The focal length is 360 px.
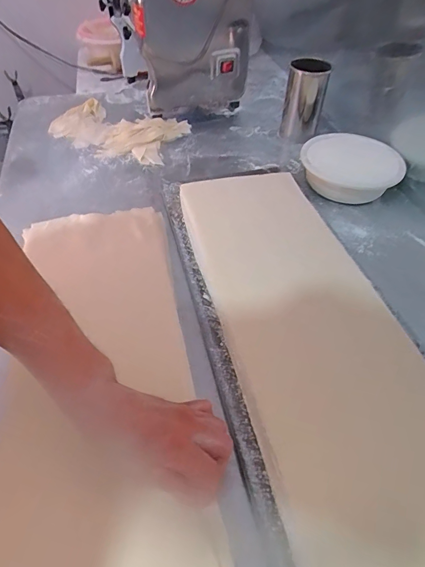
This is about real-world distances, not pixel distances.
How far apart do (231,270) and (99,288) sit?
0.205 m

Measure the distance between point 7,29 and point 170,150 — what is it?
2.710 feet

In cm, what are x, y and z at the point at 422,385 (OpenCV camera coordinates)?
(24.8, 12.0, 42.3)

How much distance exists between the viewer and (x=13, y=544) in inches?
13.44

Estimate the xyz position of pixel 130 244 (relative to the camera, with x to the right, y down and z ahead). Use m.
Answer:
(-0.138, -0.065, 0.599)

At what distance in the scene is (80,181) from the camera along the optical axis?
0.767m

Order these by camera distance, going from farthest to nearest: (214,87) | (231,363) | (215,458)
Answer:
(214,87)
(231,363)
(215,458)

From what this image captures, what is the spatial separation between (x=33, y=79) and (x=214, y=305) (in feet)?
4.304

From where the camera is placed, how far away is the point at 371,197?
0.686 m

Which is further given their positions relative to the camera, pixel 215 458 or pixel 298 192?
pixel 298 192

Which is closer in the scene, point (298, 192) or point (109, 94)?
point (298, 192)

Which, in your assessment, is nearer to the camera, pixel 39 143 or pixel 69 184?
pixel 69 184

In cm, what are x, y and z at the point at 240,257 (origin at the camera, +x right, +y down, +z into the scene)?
(4.6, -4.3, 58.9)

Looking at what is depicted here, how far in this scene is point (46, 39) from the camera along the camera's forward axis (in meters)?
1.133

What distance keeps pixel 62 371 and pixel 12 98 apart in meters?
1.466

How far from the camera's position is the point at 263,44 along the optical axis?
1314 mm

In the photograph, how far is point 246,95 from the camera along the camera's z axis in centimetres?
111.3

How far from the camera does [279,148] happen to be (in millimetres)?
854

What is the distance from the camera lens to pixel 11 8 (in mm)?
1109

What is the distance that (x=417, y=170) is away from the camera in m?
0.718

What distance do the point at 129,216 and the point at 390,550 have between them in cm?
57.7

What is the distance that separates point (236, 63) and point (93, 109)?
0.388m

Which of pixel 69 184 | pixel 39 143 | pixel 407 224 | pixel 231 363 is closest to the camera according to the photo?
pixel 231 363
